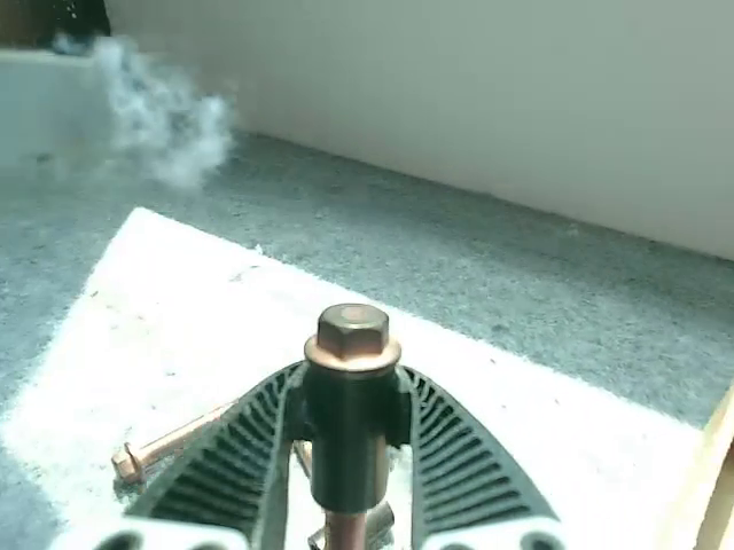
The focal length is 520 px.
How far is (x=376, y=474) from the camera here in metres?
0.12

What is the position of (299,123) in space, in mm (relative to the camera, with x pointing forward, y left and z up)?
(572, 89, 168)

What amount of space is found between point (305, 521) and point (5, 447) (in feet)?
0.52

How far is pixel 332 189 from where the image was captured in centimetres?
49.4

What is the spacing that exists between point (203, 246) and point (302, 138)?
0.729ft

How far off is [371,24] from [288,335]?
1.006 feet

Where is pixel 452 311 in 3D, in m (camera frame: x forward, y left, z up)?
(0.350, -0.049, -0.024)

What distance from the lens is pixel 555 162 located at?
44.5 cm

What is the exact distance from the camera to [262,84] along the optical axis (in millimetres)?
573

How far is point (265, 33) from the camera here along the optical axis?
537 mm

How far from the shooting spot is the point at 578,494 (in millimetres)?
243

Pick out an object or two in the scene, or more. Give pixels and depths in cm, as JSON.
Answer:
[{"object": "copper hex-headed bolt", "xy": [352, 335], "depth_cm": 10.9}, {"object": "upright black sleeve", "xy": [345, 448], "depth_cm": 11.5}]

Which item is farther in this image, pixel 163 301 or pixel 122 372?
pixel 163 301

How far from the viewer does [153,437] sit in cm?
26.3

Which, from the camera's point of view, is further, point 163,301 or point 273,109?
point 273,109

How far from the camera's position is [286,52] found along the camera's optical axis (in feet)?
1.76

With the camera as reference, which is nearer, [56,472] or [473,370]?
[56,472]

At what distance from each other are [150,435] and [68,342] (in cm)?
10.0
